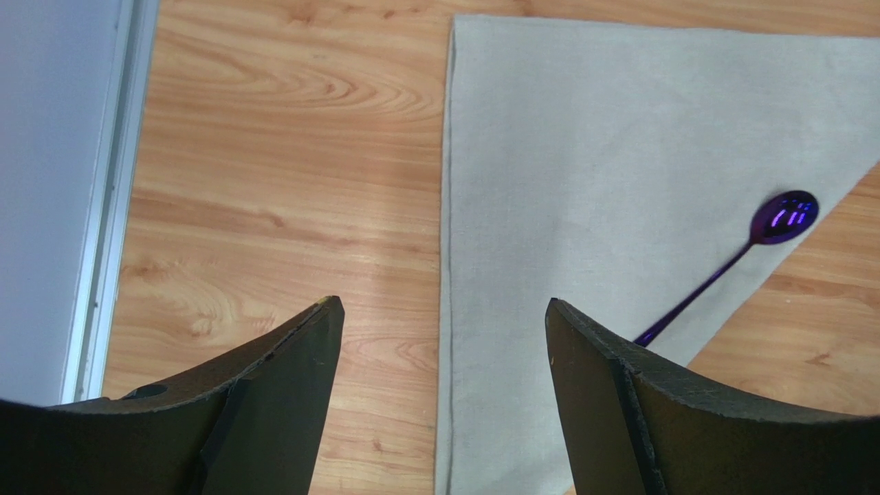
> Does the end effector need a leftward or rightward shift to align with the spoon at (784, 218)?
Right
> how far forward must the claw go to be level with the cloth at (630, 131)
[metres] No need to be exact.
0.24 m
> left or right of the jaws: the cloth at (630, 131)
Right
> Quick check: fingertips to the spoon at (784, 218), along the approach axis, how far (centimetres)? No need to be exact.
18 cm
